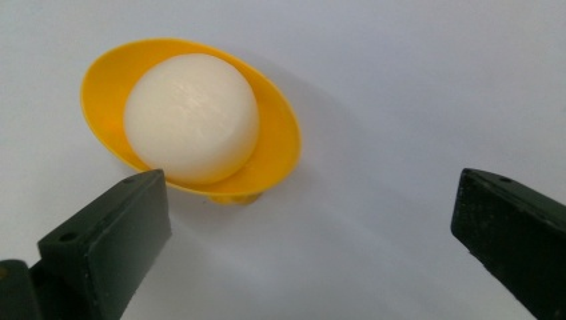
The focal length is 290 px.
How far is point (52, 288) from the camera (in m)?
0.06
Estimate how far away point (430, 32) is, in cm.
21.4
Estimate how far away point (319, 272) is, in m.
0.17
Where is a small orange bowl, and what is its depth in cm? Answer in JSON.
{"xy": [116, 70], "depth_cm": 16.0}
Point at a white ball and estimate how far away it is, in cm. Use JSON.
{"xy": [191, 118], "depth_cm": 14.0}
